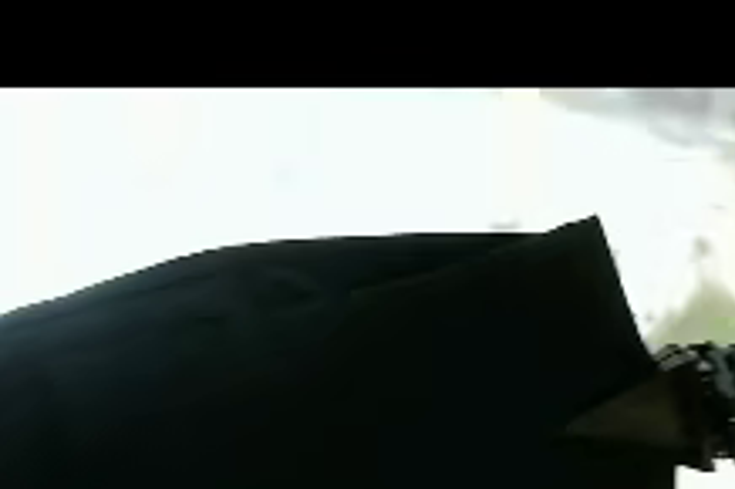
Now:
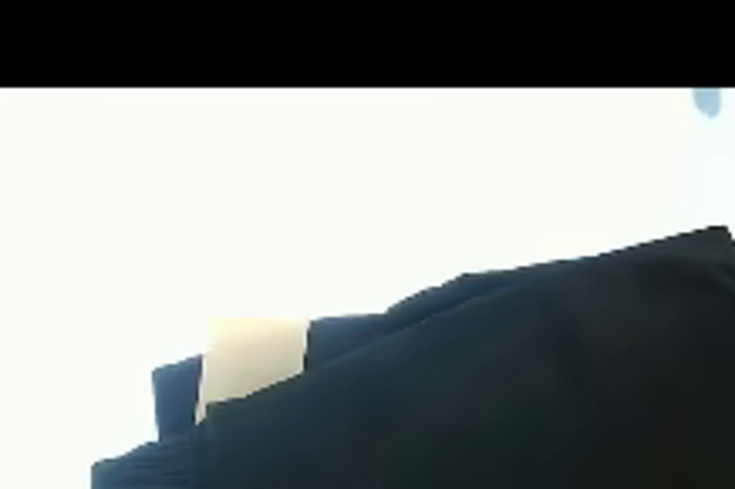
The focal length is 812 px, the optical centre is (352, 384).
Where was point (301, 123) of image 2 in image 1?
out of view
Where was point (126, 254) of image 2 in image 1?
out of view
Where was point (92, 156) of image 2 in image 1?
out of view
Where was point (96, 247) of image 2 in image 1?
out of view
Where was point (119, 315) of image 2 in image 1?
out of view
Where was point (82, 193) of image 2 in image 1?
out of view
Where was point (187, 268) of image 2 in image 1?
out of view
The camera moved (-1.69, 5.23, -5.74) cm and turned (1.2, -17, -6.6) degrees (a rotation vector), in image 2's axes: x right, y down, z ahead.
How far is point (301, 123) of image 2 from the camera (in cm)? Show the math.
Same point in image 1: out of view, so can't triangulate
Depth by eye ≈ 44.3 cm
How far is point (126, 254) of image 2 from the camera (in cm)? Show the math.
Same point in image 1: out of view, so can't triangulate
Depth by eye ≈ 42.5 cm
